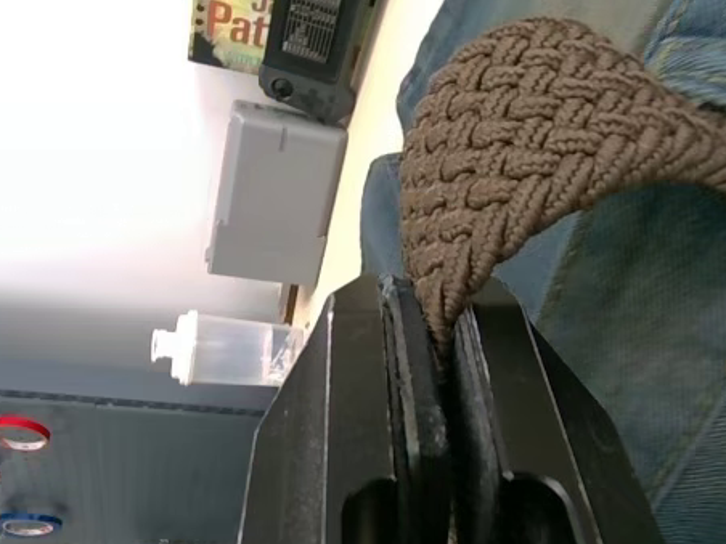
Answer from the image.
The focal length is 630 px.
From this vantage point, how far off is the point at x=484, y=211? Tell me briefly.

Approximately 2.8 inches.

Can you tell how much farther the camera is from the point at x=183, y=211 than from the point at x=273, y=422? Tell me briefly.

About 29.9 inches further away.

What is the distance between the camera and the point at x=595, y=117? Answer in a sentence.

I'd say 2.8 inches.

Check: the point at x=302, y=385 nearer than 6.2 inches to camera?

yes

